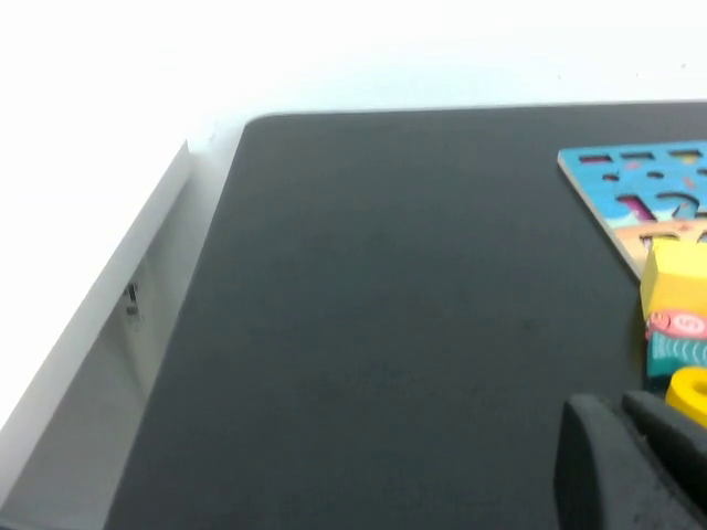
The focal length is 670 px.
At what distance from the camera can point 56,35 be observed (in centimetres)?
61.9

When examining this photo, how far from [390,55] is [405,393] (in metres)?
0.400

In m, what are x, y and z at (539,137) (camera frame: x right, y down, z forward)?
(0.163, -0.119, 0.601)

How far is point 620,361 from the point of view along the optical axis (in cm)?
35.3

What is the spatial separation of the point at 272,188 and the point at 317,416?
0.817 feet

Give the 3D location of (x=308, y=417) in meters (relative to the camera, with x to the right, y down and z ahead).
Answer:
(-0.023, 0.071, 0.325)

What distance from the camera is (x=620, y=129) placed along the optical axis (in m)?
0.608

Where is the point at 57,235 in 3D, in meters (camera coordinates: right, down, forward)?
(-0.218, -0.026, 0.495)

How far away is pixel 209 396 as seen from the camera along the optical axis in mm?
338

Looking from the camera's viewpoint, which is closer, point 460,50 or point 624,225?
point 624,225

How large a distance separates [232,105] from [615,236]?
15.13 inches

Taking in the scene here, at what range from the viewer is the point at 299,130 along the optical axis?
0.625 metres

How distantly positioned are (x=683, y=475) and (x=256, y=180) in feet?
1.561

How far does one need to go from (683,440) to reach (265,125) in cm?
58.3

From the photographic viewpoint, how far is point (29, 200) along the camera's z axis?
0.540 m

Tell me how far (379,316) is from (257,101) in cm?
34.4

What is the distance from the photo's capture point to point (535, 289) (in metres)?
0.407

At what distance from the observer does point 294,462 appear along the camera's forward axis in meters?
0.302

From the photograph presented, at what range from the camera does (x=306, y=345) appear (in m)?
0.370

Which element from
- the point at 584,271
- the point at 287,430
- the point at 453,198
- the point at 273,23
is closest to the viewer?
the point at 287,430

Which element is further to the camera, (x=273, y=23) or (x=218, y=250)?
(x=273, y=23)

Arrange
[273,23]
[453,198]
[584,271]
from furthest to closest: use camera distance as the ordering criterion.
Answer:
[273,23], [453,198], [584,271]

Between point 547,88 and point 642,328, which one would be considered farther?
point 547,88
